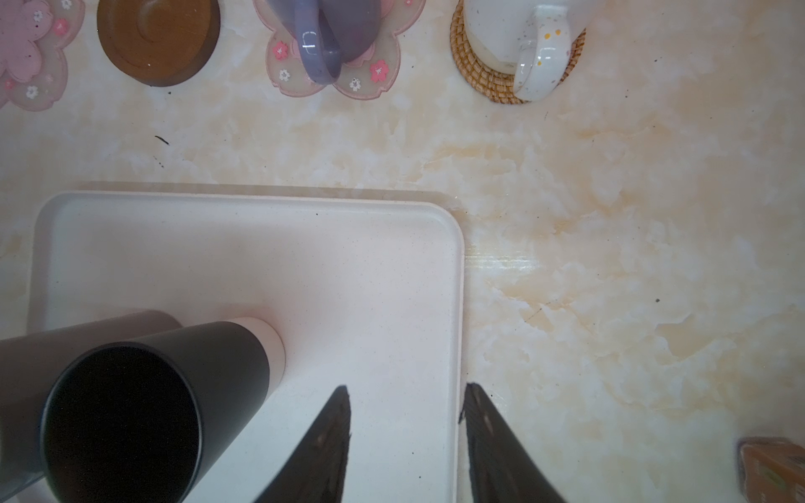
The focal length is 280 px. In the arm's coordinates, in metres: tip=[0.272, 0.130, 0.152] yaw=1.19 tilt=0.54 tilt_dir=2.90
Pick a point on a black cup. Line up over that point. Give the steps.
Black cup: at (118, 444)
Where the gripper would land: (418, 321)
Gap right in the picture ≈ -0.170 m
Gap up in the picture ≈ -0.055 m
Picture right, in the arm's axes = (cos(yaw), sin(yaw)) = (cos(1.19), sin(1.19)) = (0.372, 0.928)
Picture up, in the arm's axes = (-sin(yaw), cos(yaw)) = (-0.928, 0.372)
Move = gap right × picture right + gap up × picture up = -0.170 × (0.372, 0.928) + (-0.055) × (-0.928, 0.372) = (-0.012, -0.178) m
Target = tip + move = (0.272, 0.130) + (-0.012, -0.178) = (0.260, -0.048) m
Length of the move = √((-0.012)² + (-0.178)²) = 0.178 m
Lined up before the move (within 0.02 m)? 0.178 ≥ 0.02, so no
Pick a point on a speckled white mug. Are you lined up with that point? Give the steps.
Speckled white mug: at (521, 34)
Where the gripper would land: (418, 321)
Gap right in the picture ≈ 0.063 m
Gap up in the picture ≈ 0.175 m
Picture right, in the arm's axes = (cos(yaw), sin(yaw)) = (cos(1.19), sin(1.19)) = (0.372, 0.928)
Picture up, in the arm's axes = (-sin(yaw), cos(yaw)) = (-0.928, 0.372)
Move = gap right × picture right + gap up × picture up = 0.063 × (0.372, 0.928) + 0.175 × (-0.928, 0.372) = (-0.139, 0.124) m
Target = tip + move = (0.272, 0.130) + (-0.139, 0.124) = (0.133, 0.254) m
Length of the move = √((-0.139)² + 0.124²) = 0.186 m
Lined up (within 0.02 m)? 0.186 ≥ 0.02, so no
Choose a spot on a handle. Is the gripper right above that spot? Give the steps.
Handle: at (546, 44)
Where the gripper would land: (418, 321)
Gap right in the picture ≈ 0.067 m
Gap up in the picture ≈ 0.150 m
Picture right, in the arm's axes = (cos(yaw), sin(yaw)) = (cos(1.19), sin(1.19)) = (0.372, 0.928)
Picture up, in the arm's axes = (-sin(yaw), cos(yaw)) = (-0.928, 0.372)
Move = gap right × picture right + gap up × picture up = 0.067 × (0.372, 0.928) + 0.150 × (-0.928, 0.372) = (-0.114, 0.118) m
Target = tip + move = (0.272, 0.130) + (-0.114, 0.118) = (0.158, 0.248) m
Length of the move = √((-0.114)² + 0.118²) = 0.164 m
Lined up (within 0.02 m)? 0.164 ≥ 0.02, so no
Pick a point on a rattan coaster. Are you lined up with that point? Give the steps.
Rattan coaster: at (493, 82)
Where the gripper would land: (418, 321)
Gap right in the picture ≈ 0.060 m
Gap up in the picture ≈ 0.182 m
Picture right, in the arm's axes = (cos(yaw), sin(yaw)) = (cos(1.19), sin(1.19)) = (0.372, 0.928)
Picture up, in the arm's axes = (-sin(yaw), cos(yaw)) = (-0.928, 0.372)
Move = gap right × picture right + gap up × picture up = 0.060 × (0.372, 0.928) + 0.182 × (-0.928, 0.372) = (-0.147, 0.123) m
Target = tip + move = (0.272, 0.130) + (-0.147, 0.123) = (0.125, 0.253) m
Length of the move = √((-0.147)² + 0.123²) = 0.192 m
Lined up (within 0.02 m)? 0.192 ≥ 0.02, so no
